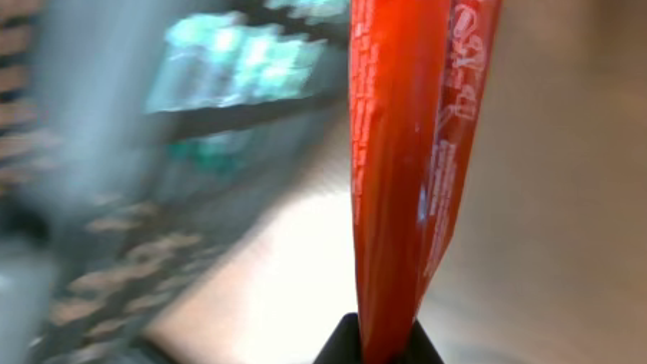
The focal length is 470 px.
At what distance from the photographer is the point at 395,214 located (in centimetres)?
7.4

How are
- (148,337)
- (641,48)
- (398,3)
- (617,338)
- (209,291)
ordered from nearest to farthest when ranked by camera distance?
(398,3)
(641,48)
(617,338)
(209,291)
(148,337)

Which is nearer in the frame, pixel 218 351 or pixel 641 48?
pixel 641 48

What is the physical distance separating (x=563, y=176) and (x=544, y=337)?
0.393ft

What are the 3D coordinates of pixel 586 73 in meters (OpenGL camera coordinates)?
(0.174, 0.072, -0.290)

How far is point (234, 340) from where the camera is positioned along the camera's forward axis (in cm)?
40.9

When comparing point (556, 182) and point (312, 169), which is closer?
point (556, 182)

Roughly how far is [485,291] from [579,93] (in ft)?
0.507

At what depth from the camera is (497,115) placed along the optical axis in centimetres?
31.2

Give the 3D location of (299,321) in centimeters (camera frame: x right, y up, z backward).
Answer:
(-1.8, -11.4, -38.6)

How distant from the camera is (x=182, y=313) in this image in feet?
1.376

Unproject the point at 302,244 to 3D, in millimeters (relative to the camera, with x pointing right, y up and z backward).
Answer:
(-15, -49, -374)

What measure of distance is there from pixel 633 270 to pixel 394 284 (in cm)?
30.9

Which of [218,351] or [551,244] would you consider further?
[218,351]

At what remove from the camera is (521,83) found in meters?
0.303

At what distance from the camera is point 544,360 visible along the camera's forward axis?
330 mm

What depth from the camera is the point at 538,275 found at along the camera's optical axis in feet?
1.053

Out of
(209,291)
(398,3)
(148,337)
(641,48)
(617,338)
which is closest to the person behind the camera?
(398,3)

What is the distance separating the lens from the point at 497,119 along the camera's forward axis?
312mm

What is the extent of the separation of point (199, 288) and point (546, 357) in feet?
0.928

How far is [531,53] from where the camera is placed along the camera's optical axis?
298 mm
